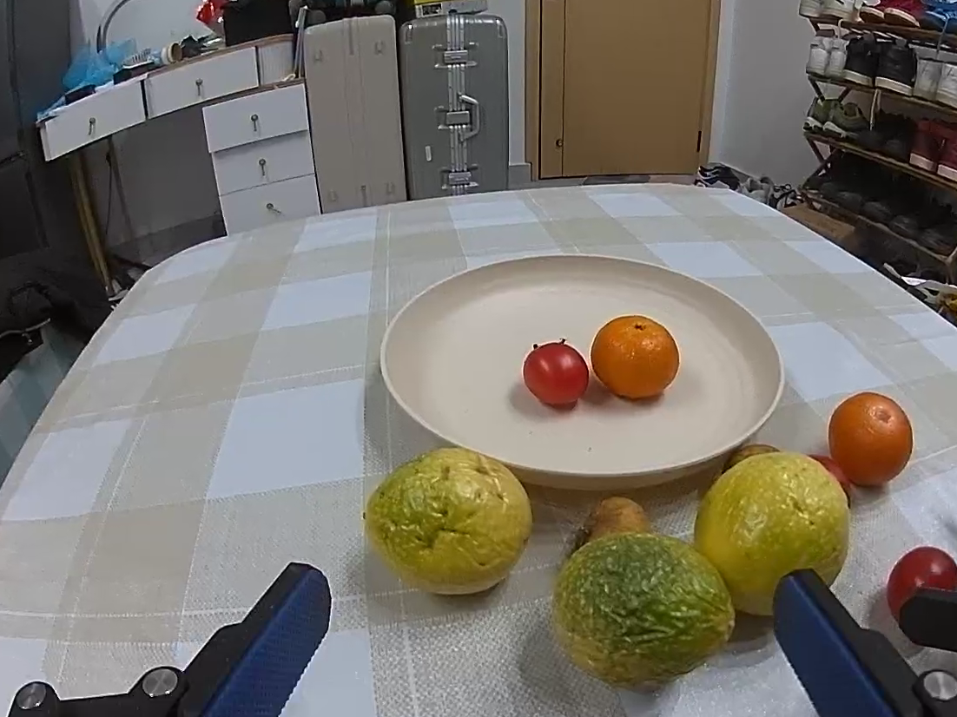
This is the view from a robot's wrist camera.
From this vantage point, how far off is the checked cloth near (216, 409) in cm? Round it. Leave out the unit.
29
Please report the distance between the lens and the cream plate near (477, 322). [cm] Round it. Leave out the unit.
36
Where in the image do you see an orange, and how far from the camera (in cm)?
(635, 355), 28cm
